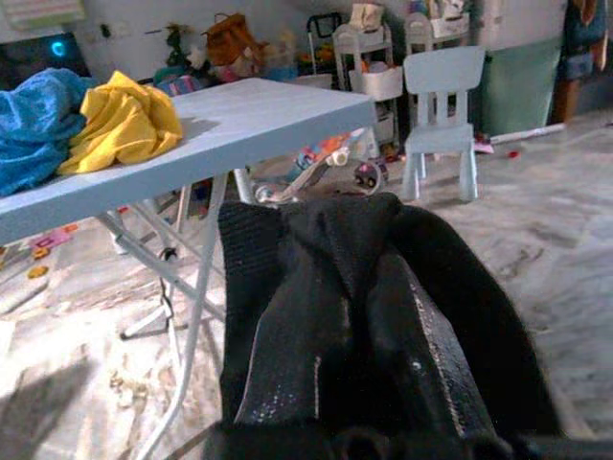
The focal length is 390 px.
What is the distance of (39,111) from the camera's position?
55.5 centimetres

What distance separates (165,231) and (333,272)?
1.063 meters

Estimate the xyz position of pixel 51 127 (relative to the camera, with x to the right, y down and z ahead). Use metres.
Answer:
(-0.361, -0.139, 0.552)

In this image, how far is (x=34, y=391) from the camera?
117.2cm

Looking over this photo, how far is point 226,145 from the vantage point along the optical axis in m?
0.562

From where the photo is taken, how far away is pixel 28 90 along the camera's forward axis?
560mm

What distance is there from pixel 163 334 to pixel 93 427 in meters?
0.326

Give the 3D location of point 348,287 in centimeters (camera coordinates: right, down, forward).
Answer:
(0.7, 1.1, 7.0)

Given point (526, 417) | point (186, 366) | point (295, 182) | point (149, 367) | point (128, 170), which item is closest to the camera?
point (526, 417)

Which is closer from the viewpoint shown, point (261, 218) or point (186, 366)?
point (261, 218)

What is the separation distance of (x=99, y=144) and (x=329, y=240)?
0.584 m

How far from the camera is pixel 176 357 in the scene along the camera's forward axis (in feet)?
3.346

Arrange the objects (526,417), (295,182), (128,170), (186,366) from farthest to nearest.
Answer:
(295,182), (186,366), (128,170), (526,417)

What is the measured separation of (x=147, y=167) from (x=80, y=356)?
40.66 inches

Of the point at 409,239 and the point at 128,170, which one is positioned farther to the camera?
the point at 128,170

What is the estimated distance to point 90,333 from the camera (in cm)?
135.9

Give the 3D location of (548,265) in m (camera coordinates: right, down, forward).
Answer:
(0.799, 0.130, 1.287)

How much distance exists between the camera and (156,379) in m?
1.131

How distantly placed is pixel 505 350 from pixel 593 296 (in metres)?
1.335

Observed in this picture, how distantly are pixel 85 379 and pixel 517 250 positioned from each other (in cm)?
147.7

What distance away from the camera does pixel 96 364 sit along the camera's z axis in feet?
4.015

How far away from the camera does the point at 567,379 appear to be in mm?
930

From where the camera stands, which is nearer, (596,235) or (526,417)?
(526,417)
